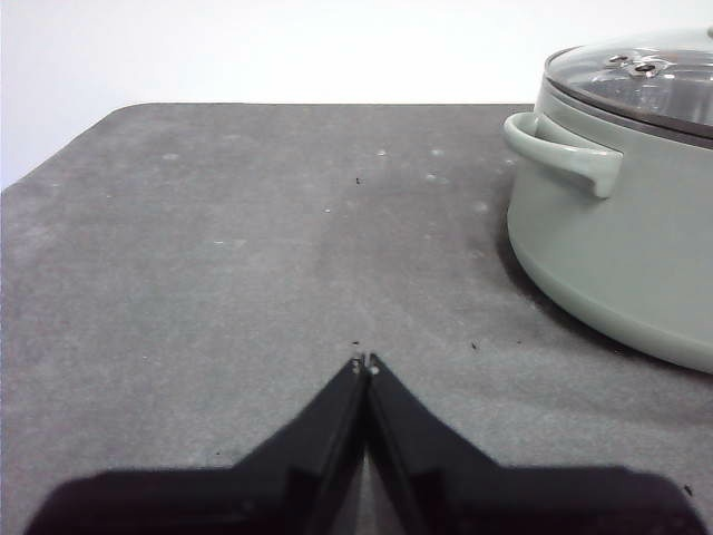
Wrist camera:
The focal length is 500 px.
Q1. Point (x=398, y=348) or the steamer at (x=624, y=211), farther from camera?
A1. point (x=398, y=348)

Q2. When you look at this photo, can you tell me which of the two, point (x=373, y=508) or point (x=277, y=162), is positioned farther away from the camera that took it?
A2. point (x=277, y=162)

Q3. I'm wondering how far point (x=277, y=162) is from the steamer at (x=624, y=211). In m, please. Just the number.
A3. 0.383

Q4. How far does point (x=128, y=431) lie from the point of view of this shot in m? Just the number.
A4. 0.251

Q5. What depth would a depth sensor at the camera report for point (x=23, y=320) in m? Just the number.
A5. 0.322

